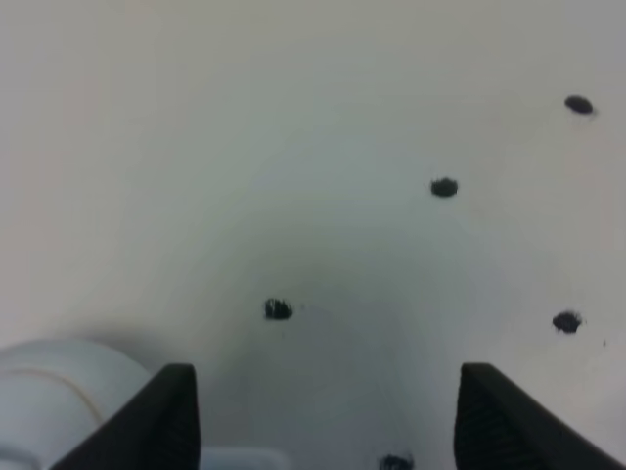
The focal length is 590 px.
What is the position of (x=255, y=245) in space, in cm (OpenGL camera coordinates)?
(-2.3, -0.5, -24.2)

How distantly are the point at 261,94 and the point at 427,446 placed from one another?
0.162 metres

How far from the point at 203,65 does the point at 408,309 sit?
143 mm

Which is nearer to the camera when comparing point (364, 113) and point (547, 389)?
point (547, 389)

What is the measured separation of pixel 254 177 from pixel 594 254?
142 mm

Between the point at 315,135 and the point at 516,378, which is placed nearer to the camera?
the point at 516,378

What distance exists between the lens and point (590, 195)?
0.250 meters

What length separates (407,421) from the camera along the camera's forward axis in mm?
217

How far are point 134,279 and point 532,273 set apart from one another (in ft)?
0.519

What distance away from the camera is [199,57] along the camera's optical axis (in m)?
0.274

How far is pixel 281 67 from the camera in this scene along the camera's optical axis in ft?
0.896

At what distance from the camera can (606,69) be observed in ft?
0.895

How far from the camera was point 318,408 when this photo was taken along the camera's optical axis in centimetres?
21.9

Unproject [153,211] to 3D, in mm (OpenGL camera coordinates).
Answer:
(-66, 9, -247)

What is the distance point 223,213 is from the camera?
0.247 metres

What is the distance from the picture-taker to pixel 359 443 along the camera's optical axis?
21.5cm

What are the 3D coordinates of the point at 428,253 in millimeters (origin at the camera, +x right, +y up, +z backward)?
(47, -8, -241)

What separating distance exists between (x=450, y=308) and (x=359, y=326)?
3.6 cm

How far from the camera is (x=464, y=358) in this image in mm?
226

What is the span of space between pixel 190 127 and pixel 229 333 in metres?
0.093

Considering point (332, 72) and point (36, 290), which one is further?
point (332, 72)
